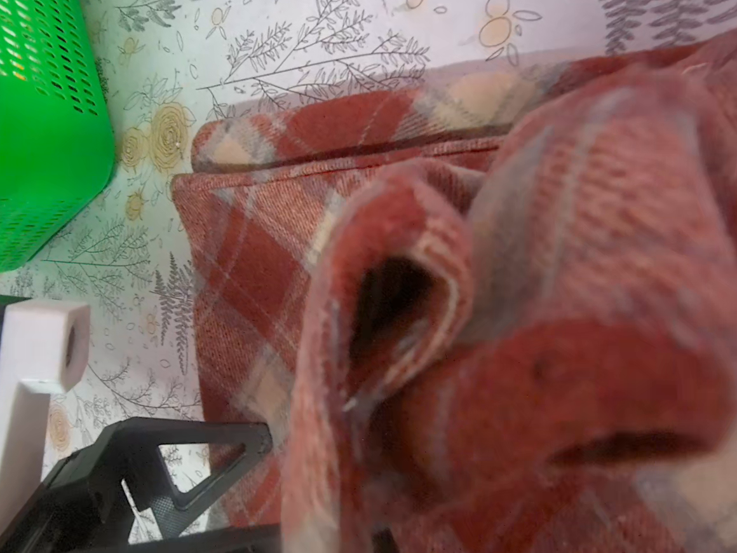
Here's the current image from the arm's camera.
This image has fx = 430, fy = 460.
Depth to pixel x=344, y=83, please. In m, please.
0.224 m
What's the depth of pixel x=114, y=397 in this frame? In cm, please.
31.8 cm
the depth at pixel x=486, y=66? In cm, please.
19.2 cm
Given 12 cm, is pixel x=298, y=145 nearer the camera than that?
no
